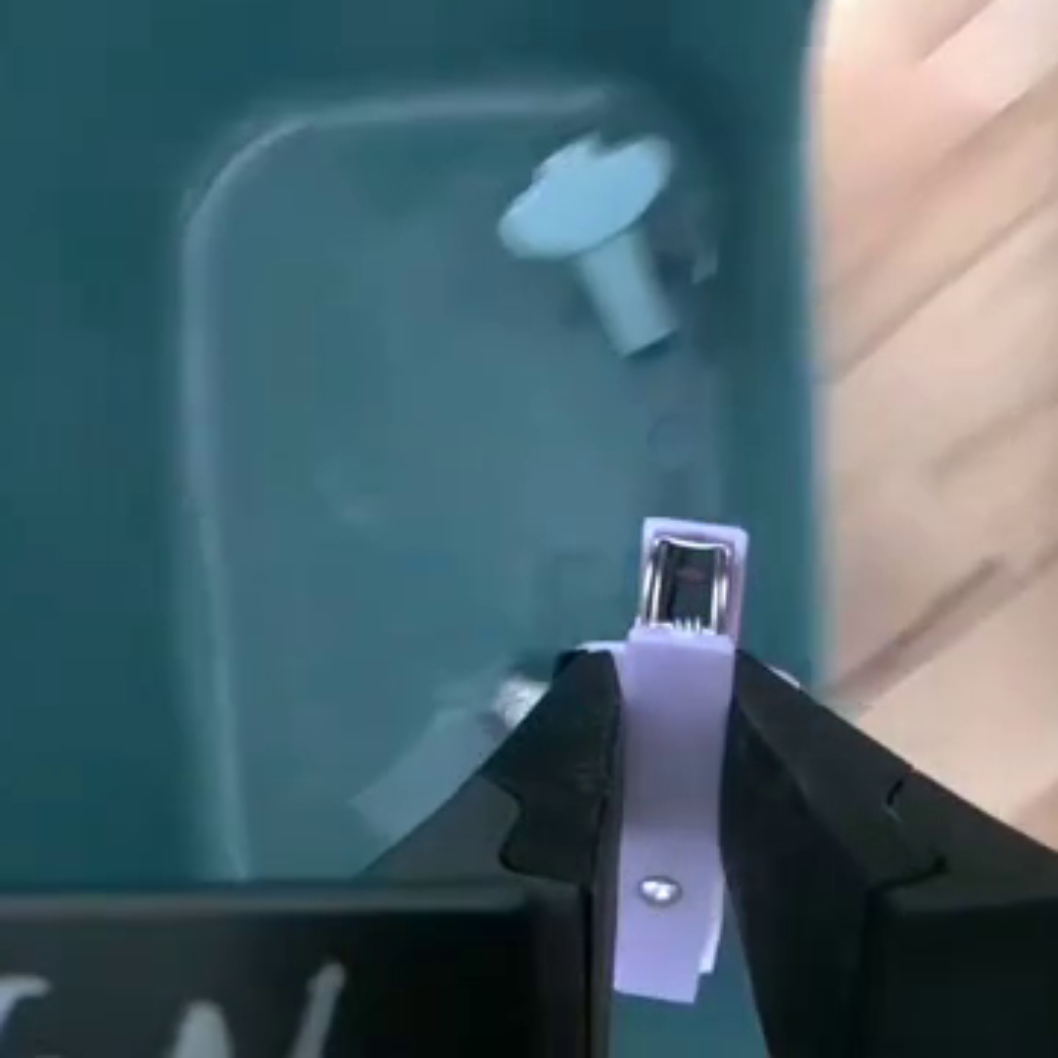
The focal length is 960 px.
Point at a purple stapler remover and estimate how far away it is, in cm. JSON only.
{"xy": [683, 636], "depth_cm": 9.7}
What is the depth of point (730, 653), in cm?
9.6
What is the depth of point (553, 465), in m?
0.253
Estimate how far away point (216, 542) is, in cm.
26.3
